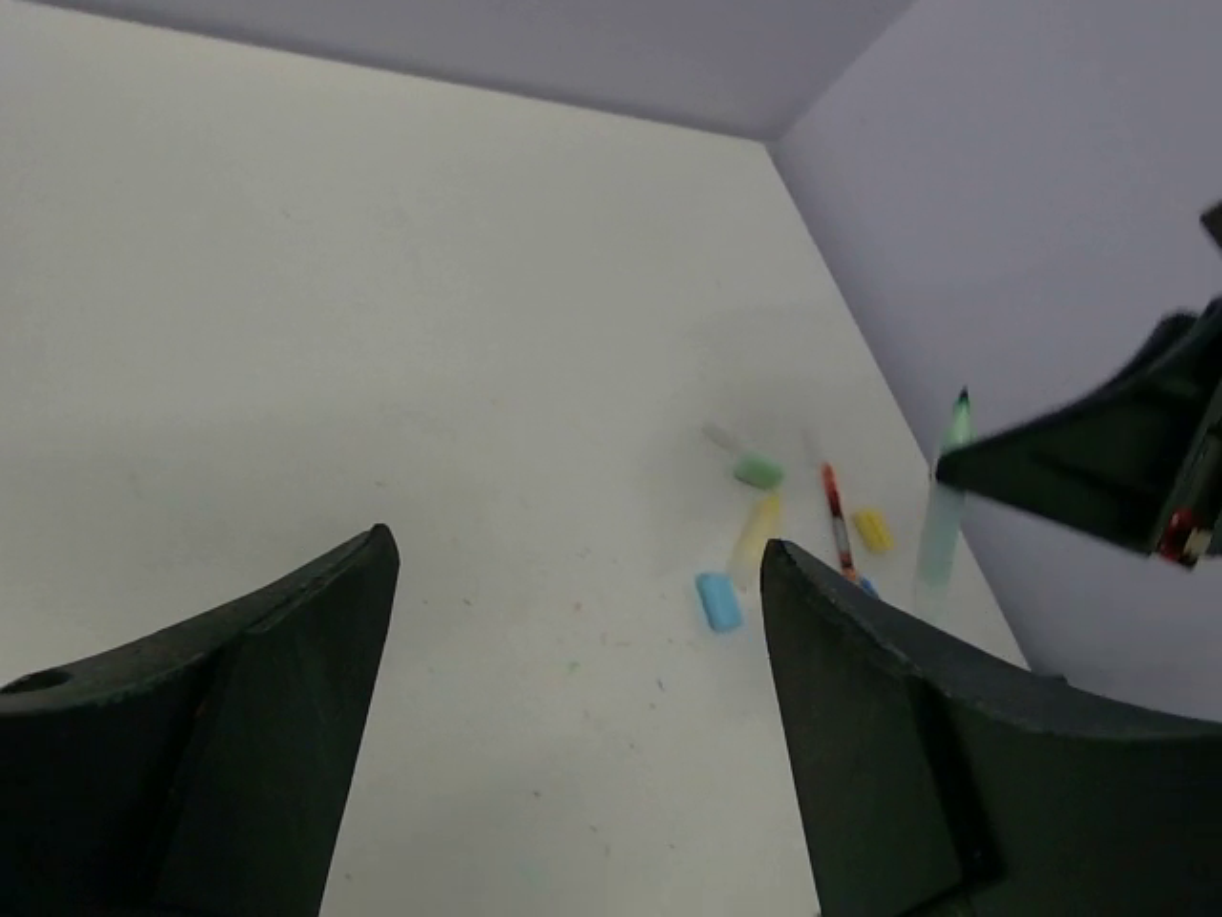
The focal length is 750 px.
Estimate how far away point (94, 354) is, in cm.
38.4
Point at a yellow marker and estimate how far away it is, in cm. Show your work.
Pixel: (871, 524)
Edge pixels: (864, 508), (884, 553)
Size in pixels = sqrt((884 - 864)^2 + (553 - 508)^2) = 49 px
Real size ≈ 4.5 cm
Depth = focal length * real size / size in pixels = 750 * 4.5 / 49 = 68.9 cm
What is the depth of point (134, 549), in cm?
36.0
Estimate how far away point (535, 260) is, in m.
0.599
